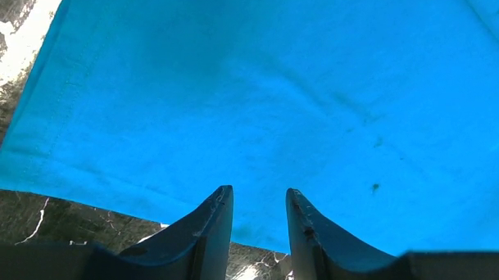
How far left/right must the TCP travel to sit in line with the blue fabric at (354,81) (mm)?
61mm right

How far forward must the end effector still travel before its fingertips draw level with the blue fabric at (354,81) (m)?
0.091m

